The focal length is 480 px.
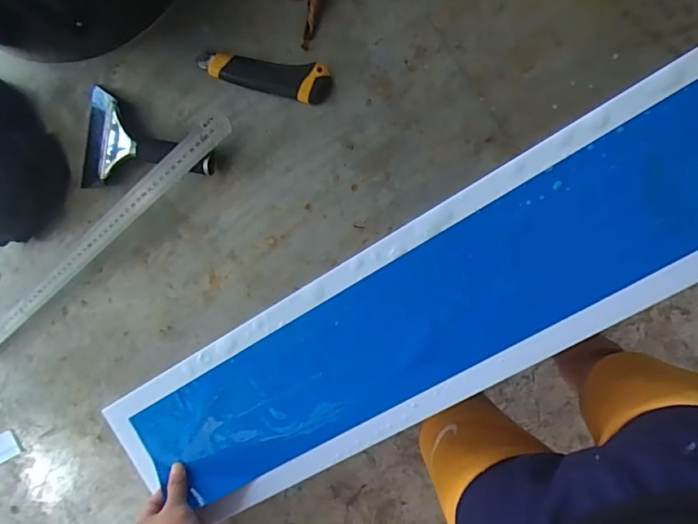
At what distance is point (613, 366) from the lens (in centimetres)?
64.5

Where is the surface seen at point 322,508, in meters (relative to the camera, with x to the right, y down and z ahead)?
(-0.077, 0.720, 1.404)

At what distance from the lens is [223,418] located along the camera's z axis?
23.31 inches

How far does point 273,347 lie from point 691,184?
47.1 centimetres

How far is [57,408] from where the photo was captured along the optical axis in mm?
650

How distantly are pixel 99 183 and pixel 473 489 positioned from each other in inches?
22.79

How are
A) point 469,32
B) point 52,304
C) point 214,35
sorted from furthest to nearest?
point 52,304, point 214,35, point 469,32

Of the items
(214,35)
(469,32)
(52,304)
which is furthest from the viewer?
(52,304)

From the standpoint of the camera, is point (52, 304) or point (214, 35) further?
point (52, 304)

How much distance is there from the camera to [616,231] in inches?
19.49

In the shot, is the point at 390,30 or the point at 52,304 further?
the point at 52,304

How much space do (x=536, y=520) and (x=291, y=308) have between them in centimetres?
32.7

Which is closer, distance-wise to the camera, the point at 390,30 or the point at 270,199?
the point at 390,30

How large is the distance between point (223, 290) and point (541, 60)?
43.2 cm

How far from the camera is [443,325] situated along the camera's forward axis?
54.8cm

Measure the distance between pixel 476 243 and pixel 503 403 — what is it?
2.919 ft

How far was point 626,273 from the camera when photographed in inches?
19.66

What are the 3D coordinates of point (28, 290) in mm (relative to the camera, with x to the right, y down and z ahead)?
(-413, 36, 619)

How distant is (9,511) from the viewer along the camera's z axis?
0.662 metres

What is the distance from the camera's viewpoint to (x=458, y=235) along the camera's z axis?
1.703 feet

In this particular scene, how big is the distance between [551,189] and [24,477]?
2.524ft

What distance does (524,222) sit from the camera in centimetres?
50.7

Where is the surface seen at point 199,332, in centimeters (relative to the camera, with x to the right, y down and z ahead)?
(-18.5, 8.7, 59.4)
